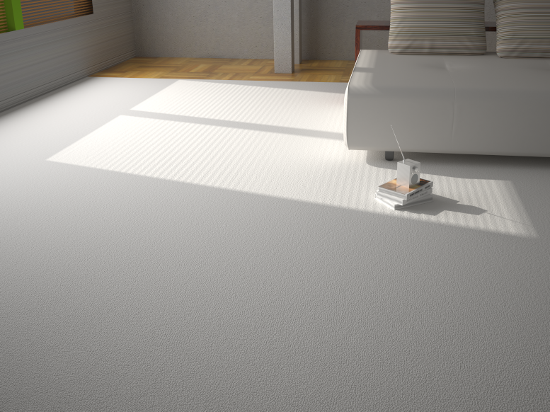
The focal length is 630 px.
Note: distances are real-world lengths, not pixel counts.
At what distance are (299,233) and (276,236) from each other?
0.12 metres

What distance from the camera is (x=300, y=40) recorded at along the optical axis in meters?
7.51

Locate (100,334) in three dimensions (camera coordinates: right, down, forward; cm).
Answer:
(-64, 47, 240)

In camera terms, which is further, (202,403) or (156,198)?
(156,198)

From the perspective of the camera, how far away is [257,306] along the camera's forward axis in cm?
254

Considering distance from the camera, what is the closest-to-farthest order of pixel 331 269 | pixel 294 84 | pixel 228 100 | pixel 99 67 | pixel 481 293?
1. pixel 481 293
2. pixel 331 269
3. pixel 228 100
4. pixel 294 84
5. pixel 99 67

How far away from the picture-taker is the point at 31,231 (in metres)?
3.24

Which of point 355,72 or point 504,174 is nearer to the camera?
point 504,174

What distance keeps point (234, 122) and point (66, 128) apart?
52.5 inches

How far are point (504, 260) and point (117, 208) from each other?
6.66 feet

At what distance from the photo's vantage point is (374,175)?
12.7ft

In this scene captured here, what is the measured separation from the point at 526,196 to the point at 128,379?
242cm

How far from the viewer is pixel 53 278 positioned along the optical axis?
9.16ft

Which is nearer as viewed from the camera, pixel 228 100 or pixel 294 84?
pixel 228 100

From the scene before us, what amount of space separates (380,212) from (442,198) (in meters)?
0.42

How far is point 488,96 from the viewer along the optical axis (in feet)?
12.4

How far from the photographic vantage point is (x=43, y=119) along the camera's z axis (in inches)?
209

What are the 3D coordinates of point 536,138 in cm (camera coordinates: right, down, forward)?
(163, -42, 380)

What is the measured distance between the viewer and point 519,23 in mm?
4739

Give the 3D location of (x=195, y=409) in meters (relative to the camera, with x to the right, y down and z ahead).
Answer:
(-0.24, 0.62, 2.01)

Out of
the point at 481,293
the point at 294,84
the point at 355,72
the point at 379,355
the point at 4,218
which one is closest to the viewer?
the point at 379,355

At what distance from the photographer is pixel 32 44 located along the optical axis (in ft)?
19.4

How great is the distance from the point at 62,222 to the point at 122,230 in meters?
0.35
